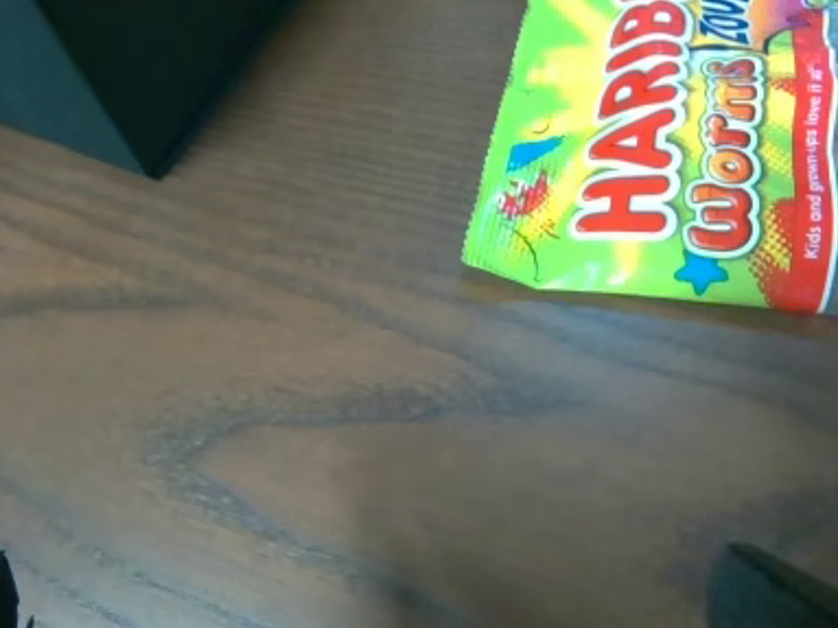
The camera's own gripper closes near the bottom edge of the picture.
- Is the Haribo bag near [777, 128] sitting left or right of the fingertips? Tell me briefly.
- Right, that's it.
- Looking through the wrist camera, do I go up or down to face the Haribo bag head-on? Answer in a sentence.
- It's up.
